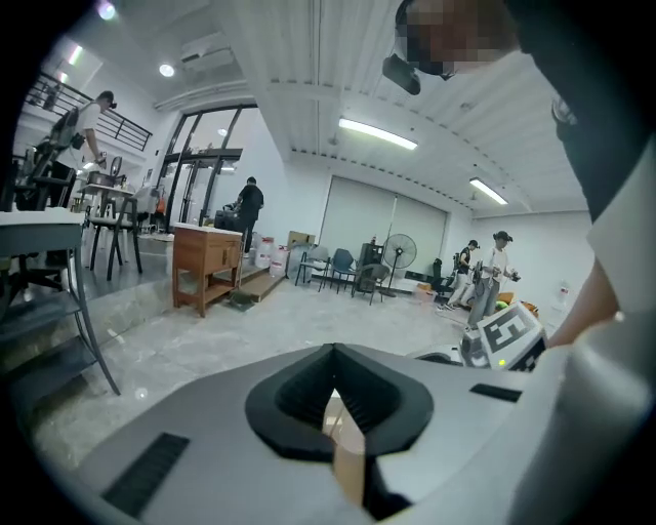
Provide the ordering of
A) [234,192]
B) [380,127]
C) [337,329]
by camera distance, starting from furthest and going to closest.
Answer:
[234,192]
[380,127]
[337,329]

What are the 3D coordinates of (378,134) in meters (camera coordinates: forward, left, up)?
(1.741, -0.680, 1.810)

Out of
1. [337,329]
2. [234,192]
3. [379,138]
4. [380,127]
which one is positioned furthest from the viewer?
[234,192]

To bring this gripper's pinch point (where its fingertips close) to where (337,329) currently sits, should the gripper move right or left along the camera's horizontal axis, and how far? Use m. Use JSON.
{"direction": "right", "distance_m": 0.071}

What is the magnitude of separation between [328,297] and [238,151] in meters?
4.486

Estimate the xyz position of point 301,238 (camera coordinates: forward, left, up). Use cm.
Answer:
(340.5, 63.2, 57.4)

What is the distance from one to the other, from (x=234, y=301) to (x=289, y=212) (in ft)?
8.387

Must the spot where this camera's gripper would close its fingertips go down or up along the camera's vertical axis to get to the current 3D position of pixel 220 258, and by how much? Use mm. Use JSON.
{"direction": "up", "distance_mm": 100}

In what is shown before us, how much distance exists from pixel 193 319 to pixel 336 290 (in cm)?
230.9

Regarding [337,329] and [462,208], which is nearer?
[337,329]

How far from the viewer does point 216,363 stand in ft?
2.347

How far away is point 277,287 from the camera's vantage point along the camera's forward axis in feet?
7.786

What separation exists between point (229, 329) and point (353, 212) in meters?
3.386

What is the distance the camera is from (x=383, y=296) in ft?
10.399

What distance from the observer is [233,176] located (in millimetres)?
3423

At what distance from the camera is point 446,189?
310.4cm

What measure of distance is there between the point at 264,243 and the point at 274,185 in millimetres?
1665

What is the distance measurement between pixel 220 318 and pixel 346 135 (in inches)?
129.61

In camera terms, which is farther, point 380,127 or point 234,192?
point 234,192

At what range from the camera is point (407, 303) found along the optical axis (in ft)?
9.859

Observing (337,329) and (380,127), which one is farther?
(380,127)

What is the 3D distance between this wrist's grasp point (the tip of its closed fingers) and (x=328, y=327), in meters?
1.534

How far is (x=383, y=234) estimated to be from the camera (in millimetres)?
3715

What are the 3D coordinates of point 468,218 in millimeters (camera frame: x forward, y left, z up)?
(3594, -4127, 1344)

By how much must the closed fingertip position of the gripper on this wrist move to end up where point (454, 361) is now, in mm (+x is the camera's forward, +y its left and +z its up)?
(41, -156, -75)

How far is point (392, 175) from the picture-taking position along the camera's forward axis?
133.01 inches

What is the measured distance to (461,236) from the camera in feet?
12.007
